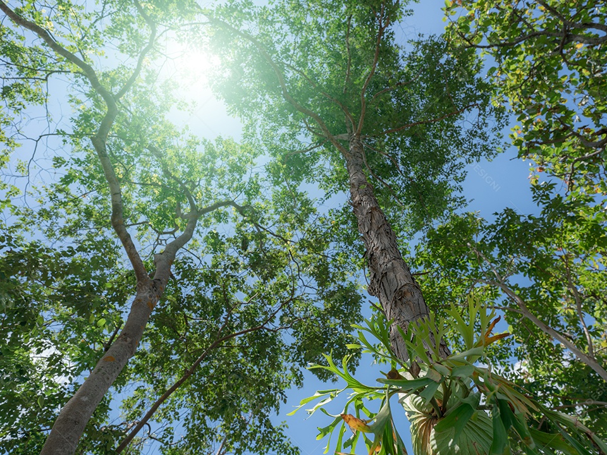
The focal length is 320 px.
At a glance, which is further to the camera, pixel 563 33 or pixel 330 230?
pixel 330 230

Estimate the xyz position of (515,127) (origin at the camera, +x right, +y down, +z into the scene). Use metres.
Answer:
(4.21, -1.98, 6.29)

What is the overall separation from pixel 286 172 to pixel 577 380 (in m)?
6.77

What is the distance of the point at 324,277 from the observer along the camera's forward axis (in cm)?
755

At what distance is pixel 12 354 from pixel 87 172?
4482 millimetres

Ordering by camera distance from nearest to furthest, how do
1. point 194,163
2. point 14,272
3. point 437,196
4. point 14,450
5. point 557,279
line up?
point 14,272
point 14,450
point 557,279
point 437,196
point 194,163

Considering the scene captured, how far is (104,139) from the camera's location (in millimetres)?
4983

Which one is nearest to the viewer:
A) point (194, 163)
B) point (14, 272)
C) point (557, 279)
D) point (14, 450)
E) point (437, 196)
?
point (14, 272)

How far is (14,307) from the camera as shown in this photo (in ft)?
11.5

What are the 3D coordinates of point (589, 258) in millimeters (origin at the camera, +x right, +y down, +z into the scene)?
(5573, 609, 6140)

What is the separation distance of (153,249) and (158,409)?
363 centimetres

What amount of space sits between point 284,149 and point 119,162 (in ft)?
13.3

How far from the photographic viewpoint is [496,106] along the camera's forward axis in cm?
681

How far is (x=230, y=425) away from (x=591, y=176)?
28.1 feet

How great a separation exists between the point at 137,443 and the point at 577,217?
9.00m

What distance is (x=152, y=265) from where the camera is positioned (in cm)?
796

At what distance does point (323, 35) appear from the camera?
7598 millimetres

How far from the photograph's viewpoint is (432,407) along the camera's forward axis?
107 centimetres

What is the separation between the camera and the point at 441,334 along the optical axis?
1.21 m

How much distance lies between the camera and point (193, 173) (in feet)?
28.5

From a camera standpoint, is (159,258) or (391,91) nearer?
(159,258)

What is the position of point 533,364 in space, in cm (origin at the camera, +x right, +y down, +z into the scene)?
(425, 253, 584)

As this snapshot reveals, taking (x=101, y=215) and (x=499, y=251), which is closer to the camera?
(x=499, y=251)
